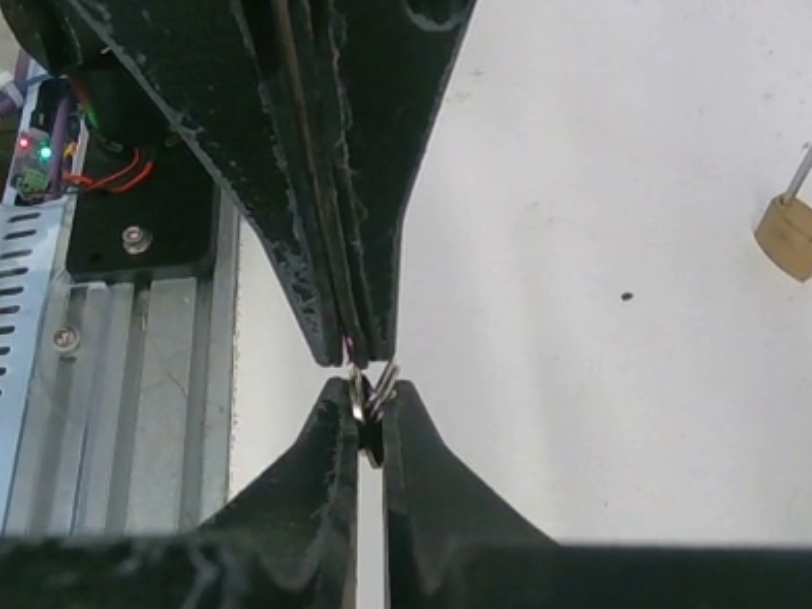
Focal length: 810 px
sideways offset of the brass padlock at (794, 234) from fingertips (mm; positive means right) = +172
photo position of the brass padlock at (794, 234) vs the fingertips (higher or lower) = higher
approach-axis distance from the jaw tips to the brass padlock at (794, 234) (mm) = 151
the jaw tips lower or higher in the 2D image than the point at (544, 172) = lower
